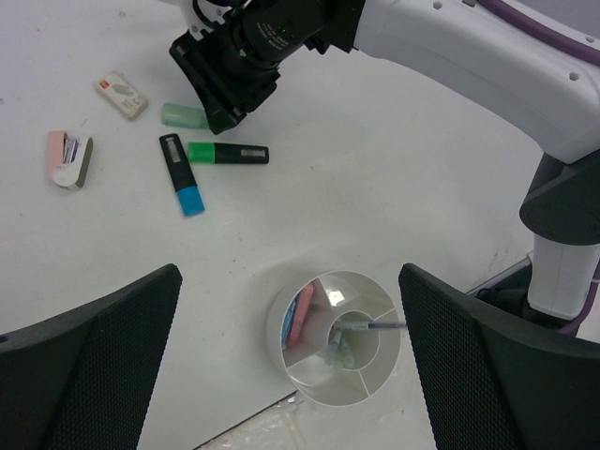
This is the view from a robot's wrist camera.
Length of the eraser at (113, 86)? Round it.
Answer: 0.06 meters
